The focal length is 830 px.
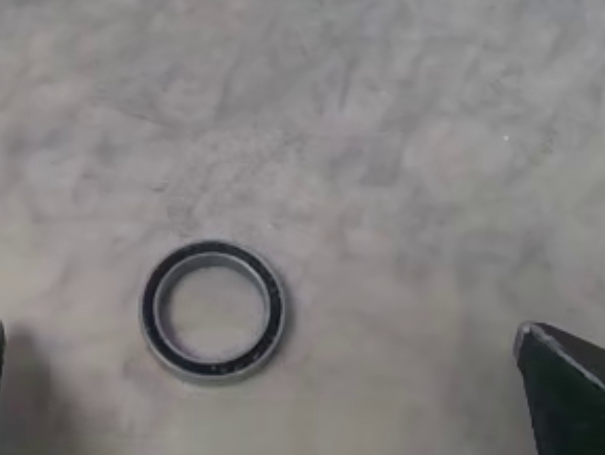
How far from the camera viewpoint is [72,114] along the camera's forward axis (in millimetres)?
126

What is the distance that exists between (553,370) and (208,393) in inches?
1.71

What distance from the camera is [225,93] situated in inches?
5.11

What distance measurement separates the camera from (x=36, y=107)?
0.125 meters

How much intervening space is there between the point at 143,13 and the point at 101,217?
0.036m

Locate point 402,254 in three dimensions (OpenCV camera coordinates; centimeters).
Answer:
(1.4, 0.4, 12.4)

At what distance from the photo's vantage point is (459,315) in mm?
121

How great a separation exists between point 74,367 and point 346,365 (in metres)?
0.037

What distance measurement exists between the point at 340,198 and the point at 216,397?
0.035 metres

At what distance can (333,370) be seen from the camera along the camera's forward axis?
0.116 metres

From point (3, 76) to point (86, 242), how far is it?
0.104 feet

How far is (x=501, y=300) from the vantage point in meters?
0.123

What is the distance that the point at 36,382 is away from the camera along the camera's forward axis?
10.9 centimetres

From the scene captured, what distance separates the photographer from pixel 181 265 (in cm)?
11.6

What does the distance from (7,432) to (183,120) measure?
0.053 metres

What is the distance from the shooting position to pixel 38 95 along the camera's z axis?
0.126 m

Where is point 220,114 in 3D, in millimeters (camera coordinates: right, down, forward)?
(-13, -18, 128)

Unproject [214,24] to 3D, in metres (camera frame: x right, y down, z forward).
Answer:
(-0.014, -0.033, 0.134)
